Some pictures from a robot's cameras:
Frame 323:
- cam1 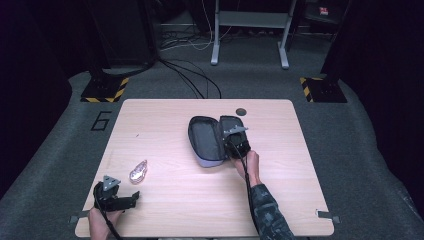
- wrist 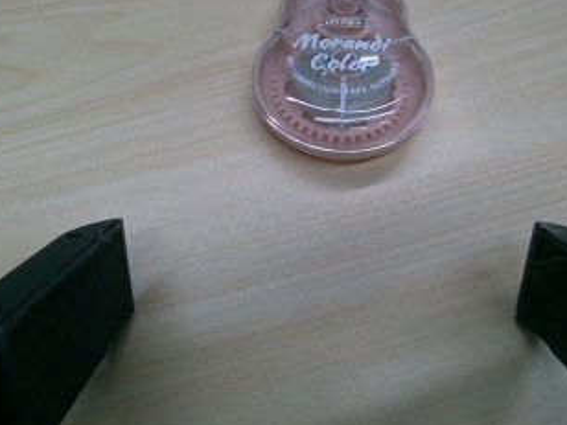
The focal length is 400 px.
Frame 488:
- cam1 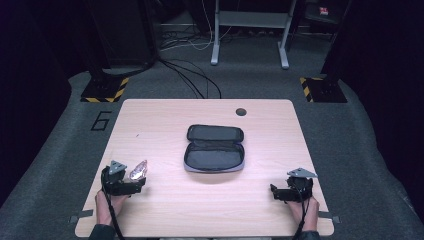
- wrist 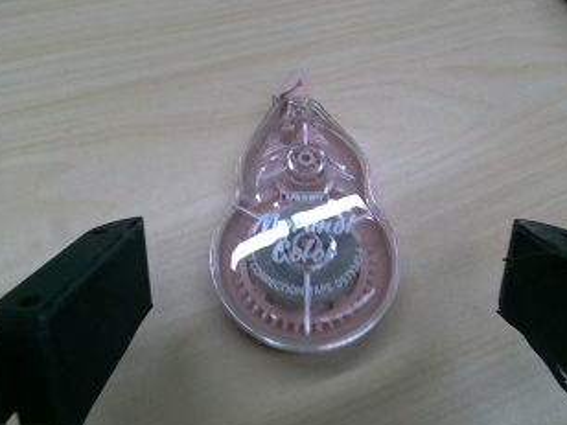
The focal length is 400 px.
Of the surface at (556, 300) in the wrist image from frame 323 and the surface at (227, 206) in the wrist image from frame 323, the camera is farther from the surface at (227, 206) in the wrist image from frame 323.
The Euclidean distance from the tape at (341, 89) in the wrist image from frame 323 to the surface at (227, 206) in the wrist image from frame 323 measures 44 millimetres.
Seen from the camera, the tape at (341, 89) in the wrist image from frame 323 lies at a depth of 108 millimetres.
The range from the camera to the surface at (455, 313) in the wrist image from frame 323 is 95 millimetres.
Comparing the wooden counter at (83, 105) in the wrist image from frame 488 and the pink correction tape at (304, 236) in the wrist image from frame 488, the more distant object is the wooden counter.
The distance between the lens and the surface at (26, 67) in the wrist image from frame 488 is 159 millimetres.
